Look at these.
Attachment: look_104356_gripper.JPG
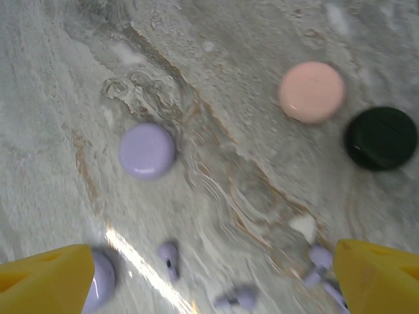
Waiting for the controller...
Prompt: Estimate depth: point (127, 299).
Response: approx. 21.9 cm

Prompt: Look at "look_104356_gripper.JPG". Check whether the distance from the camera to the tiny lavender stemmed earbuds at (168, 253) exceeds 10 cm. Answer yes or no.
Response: yes

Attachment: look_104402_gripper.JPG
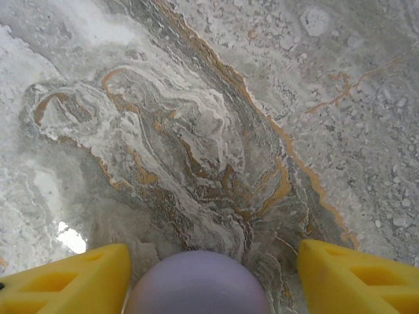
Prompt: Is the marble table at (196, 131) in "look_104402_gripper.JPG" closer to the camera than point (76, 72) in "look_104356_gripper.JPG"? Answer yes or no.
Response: yes

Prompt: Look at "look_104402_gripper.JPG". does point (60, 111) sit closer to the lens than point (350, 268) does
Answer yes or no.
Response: no

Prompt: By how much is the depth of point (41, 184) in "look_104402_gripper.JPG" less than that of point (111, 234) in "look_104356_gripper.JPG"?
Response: 13.7 cm

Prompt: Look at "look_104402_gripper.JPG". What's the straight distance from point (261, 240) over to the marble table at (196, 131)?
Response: approx. 4.7 cm

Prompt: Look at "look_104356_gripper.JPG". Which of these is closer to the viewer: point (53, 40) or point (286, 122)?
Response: point (286, 122)

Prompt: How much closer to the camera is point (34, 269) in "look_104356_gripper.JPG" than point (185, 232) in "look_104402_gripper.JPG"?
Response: 2.3 cm

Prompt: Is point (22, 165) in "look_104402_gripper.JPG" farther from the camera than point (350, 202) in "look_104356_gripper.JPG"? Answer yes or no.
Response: no

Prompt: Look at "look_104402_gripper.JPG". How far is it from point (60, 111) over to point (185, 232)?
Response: approx. 6.4 cm

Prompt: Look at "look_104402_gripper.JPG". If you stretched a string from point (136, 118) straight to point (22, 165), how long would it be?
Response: approx. 4.5 cm

